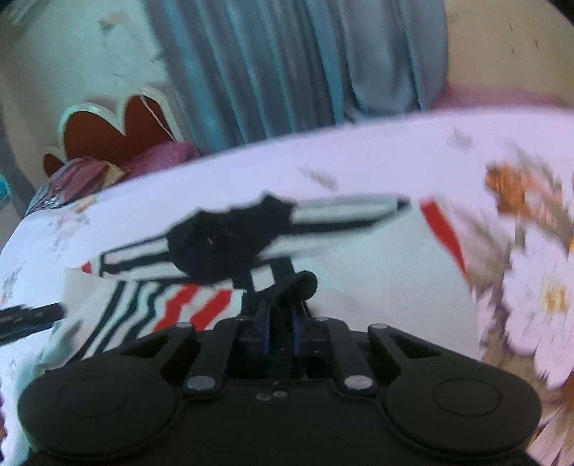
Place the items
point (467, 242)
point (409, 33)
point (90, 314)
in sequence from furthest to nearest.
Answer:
point (409, 33) → point (90, 314) → point (467, 242)

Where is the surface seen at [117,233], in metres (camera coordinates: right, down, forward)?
(-0.269, -0.018, 0.373)

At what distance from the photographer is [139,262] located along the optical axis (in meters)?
0.298

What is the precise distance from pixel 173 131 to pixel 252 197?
4.668 feet

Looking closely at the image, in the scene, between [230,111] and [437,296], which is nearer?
[437,296]

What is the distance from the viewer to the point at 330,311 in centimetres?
19.5

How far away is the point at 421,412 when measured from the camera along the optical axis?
4.3 cm

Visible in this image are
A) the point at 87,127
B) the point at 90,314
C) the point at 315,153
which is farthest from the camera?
the point at 87,127

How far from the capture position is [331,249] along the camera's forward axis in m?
0.240

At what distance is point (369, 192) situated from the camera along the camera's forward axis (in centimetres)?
28.8

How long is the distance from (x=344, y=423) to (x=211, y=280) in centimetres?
22.2

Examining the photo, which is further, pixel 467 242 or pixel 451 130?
pixel 451 130

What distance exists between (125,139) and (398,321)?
1.871 metres

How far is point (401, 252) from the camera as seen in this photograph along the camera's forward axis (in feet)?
0.690

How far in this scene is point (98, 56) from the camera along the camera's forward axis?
42.22 inches

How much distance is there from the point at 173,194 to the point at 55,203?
47.78 inches

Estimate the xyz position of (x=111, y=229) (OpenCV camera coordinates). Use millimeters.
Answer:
(-294, -27, 390)

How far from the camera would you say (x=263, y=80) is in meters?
1.205

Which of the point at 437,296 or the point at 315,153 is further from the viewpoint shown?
the point at 315,153

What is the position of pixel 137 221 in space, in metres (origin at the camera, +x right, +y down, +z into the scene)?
(-0.232, -0.037, 0.380)

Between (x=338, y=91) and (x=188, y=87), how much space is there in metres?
0.819

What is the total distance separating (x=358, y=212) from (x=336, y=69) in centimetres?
121.2

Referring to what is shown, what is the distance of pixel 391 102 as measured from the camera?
1.150 metres
